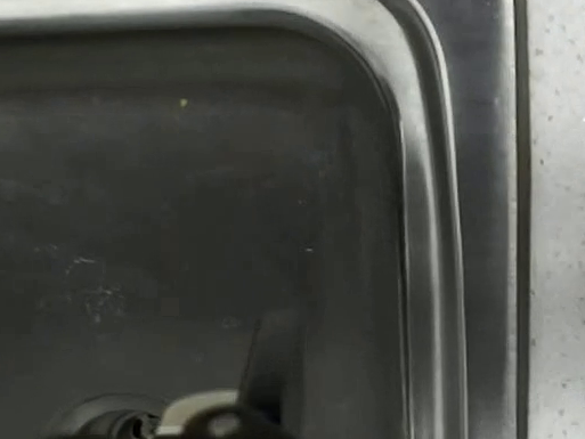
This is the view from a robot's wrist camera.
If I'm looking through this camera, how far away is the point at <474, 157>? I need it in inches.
I'd estimate 12.6 in.
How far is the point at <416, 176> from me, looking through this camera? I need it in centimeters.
32.8 cm or so.
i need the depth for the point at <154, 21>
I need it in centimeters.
It's about 33.1 cm away.
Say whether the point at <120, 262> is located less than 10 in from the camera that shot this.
nope
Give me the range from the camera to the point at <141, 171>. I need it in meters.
That's 0.473 m.
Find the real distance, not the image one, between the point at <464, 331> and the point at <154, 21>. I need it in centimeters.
The distance is about 17.6 cm.
